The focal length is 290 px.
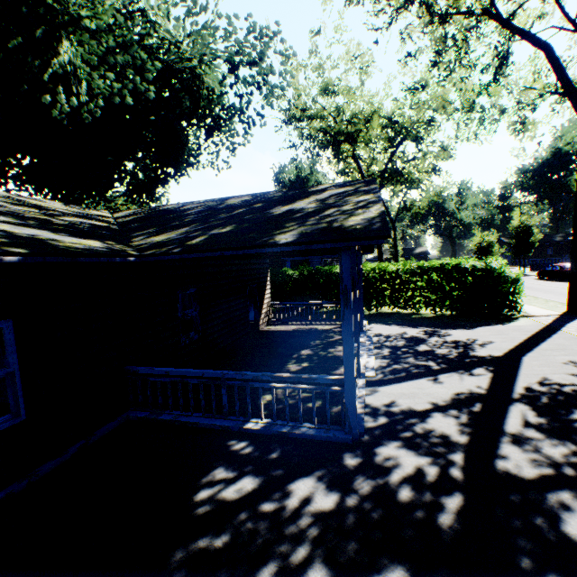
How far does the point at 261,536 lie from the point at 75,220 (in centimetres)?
772

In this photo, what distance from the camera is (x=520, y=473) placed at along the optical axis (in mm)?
4238

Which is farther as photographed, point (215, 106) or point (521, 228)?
point (521, 228)

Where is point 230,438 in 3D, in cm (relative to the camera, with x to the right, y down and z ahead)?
(-111, 288, 553)

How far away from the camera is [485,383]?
7.22m

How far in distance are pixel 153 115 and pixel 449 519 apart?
64.6 feet

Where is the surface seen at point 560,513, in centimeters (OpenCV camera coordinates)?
(336, 278, 357)

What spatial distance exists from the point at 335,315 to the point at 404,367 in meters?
9.03

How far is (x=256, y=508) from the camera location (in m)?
3.91

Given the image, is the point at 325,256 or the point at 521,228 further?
the point at 521,228

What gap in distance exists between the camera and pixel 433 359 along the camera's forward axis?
9.12 meters

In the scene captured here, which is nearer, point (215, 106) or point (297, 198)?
point (297, 198)

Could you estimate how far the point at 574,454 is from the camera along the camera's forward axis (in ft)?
15.0

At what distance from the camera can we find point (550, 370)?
307 inches

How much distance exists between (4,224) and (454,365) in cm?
1073

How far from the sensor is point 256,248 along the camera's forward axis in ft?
15.4

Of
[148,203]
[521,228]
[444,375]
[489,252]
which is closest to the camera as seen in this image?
[444,375]

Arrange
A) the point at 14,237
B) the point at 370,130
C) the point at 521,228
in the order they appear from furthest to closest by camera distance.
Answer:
the point at 521,228, the point at 370,130, the point at 14,237

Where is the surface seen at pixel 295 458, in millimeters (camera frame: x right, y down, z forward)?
(114, 2862, 4859)

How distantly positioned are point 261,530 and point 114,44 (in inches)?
593

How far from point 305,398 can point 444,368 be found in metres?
4.43

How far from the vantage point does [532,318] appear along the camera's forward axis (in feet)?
44.9

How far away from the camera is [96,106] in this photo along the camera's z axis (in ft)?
52.2
